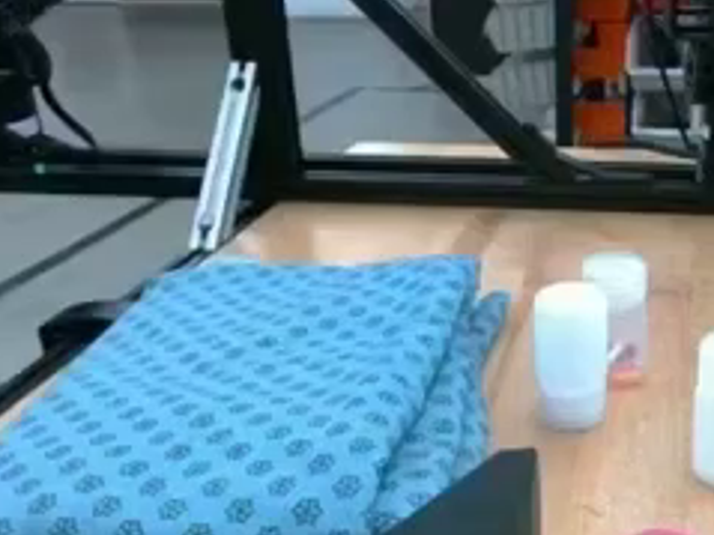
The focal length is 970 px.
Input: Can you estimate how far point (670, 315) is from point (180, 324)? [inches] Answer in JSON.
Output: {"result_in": 10.4}
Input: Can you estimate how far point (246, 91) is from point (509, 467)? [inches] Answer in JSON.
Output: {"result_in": 27.0}
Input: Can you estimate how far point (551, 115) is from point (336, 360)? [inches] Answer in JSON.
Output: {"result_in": 98.6}
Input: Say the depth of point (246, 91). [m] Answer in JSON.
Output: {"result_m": 0.758}
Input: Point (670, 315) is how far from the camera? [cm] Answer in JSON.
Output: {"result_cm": 53.6}
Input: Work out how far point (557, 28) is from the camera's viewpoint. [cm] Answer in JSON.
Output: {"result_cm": 266.4}
